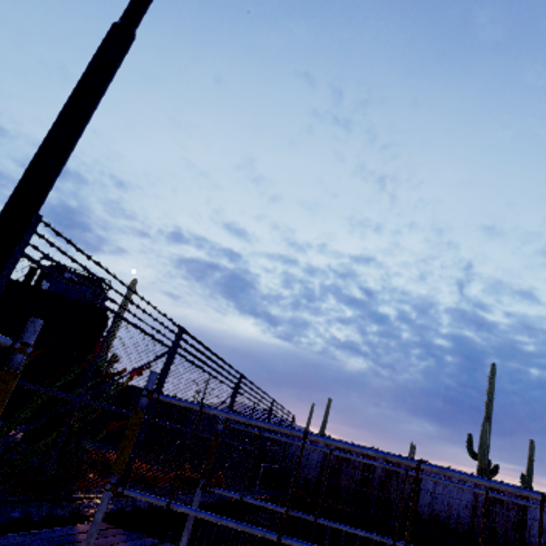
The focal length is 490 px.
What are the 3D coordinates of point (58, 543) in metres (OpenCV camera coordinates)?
(-1.78, 2.30, 4.65)

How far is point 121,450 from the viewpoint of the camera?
2.92 metres

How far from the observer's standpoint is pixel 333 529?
1737 cm

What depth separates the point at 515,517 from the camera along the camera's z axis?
18.2 m

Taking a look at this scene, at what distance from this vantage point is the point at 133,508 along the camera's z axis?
732 cm

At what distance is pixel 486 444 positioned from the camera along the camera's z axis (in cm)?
2880

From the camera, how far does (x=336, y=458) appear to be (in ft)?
67.0

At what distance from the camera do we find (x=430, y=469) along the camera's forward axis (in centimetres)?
255

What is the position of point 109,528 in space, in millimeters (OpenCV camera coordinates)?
(-1708, 2738, 5809)

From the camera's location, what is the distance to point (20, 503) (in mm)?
5964

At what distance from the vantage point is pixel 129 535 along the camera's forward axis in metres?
5.64

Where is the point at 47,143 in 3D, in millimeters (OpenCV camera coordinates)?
(-2599, -1561, 6115)
